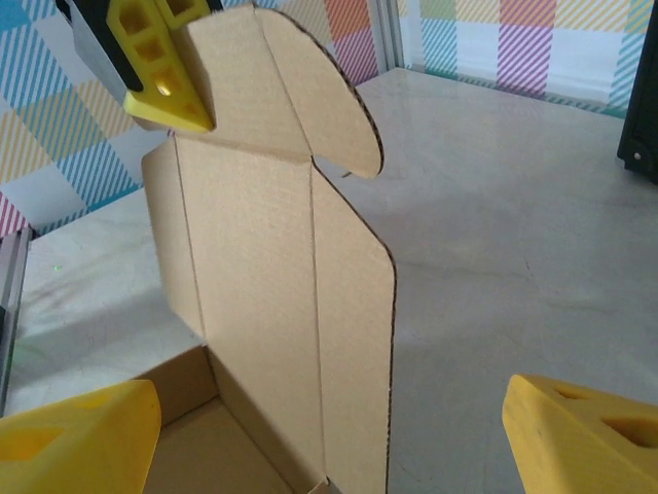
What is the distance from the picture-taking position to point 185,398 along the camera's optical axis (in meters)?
0.299

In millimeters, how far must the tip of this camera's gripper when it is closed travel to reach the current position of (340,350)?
56

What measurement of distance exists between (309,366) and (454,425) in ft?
0.451

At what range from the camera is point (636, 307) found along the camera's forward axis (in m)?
0.285

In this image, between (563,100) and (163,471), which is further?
(563,100)

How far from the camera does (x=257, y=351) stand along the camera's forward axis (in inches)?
8.53

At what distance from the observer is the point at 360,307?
132 mm

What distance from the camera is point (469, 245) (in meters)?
0.373

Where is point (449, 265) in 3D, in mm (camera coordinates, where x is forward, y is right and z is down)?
(361, 112, 15)

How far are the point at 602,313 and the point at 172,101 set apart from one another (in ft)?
1.016

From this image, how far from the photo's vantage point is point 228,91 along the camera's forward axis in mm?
154

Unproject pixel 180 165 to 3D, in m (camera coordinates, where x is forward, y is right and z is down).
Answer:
(0.227, -0.081, -0.047)

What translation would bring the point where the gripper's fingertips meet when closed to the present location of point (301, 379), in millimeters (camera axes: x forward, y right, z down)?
(90, -12, 24)

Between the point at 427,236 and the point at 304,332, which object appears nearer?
the point at 304,332

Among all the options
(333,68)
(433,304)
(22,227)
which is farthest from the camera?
(22,227)

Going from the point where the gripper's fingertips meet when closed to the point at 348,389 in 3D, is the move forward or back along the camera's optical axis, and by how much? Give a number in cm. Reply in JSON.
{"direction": "forward", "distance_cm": 5.9}

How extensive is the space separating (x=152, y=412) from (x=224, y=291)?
13.9 cm

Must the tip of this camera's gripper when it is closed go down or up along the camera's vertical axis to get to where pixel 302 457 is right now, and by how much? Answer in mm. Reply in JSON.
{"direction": "down", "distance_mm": 74}

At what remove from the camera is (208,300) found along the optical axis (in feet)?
0.840

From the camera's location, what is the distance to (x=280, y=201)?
15.6cm

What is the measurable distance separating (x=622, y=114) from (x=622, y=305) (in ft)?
1.042

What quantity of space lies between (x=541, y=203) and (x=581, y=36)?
10.23 inches

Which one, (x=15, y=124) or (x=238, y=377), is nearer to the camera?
(x=238, y=377)

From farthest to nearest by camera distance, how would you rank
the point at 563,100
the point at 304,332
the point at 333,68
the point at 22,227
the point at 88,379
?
the point at 22,227 → the point at 563,100 → the point at 88,379 → the point at 304,332 → the point at 333,68

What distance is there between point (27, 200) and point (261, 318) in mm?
637

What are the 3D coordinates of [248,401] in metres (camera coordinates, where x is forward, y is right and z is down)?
(0.256, -0.048, 0.097)

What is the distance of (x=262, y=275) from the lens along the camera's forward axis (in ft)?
0.609
